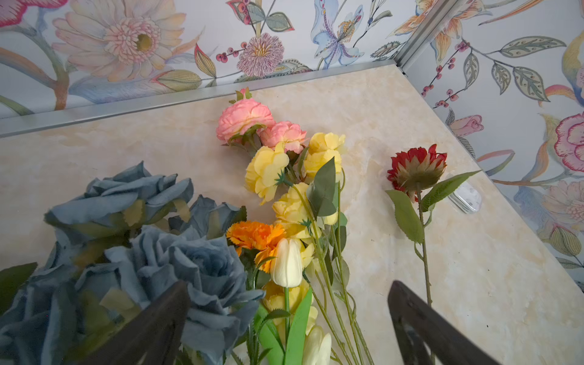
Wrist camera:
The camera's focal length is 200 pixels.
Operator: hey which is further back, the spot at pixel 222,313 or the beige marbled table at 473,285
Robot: The beige marbled table at 473,285.
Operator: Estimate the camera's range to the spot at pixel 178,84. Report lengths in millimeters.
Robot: About 327 millimeters.
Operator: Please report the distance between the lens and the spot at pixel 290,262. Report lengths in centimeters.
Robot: About 19.6 centimeters.
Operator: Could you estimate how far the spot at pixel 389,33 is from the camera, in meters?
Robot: About 0.501 meters.
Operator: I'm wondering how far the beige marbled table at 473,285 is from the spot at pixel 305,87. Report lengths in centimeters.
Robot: About 43.5 centimeters.
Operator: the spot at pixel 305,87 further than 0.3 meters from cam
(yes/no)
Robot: Yes.
